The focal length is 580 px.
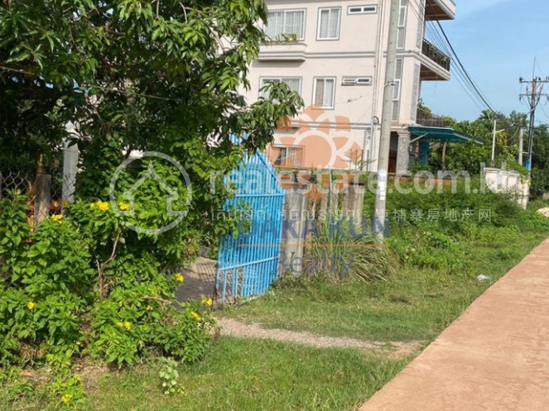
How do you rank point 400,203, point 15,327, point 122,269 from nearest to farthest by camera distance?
point 15,327 < point 122,269 < point 400,203

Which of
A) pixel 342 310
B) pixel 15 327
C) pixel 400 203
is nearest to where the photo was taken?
pixel 15 327

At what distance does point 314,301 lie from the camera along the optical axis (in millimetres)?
7929

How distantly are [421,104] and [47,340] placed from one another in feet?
86.2

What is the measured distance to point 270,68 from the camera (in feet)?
91.8

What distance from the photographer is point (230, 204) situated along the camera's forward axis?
613cm

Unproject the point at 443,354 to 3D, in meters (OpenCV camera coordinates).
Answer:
(1.64, 1.45, 5.59)

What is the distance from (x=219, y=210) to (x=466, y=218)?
511 inches

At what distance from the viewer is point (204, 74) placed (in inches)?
187

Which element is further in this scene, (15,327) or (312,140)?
(312,140)

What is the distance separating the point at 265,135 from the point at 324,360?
2.12 metres

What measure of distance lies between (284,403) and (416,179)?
16.4m

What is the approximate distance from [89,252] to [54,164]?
1709 millimetres

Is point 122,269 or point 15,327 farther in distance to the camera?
point 122,269

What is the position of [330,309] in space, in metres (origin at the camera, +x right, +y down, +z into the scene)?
(0.73, 1.34, 7.50)

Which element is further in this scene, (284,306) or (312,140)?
(312,140)

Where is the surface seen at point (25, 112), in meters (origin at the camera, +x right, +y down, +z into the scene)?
(-2.10, -0.79, 5.08)

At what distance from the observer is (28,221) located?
4331 mm

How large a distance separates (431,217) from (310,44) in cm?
1396

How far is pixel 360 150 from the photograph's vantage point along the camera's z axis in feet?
84.7

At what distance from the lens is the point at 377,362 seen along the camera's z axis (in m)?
5.30

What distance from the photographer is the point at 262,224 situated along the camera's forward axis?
25.7 ft

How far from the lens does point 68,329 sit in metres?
4.22
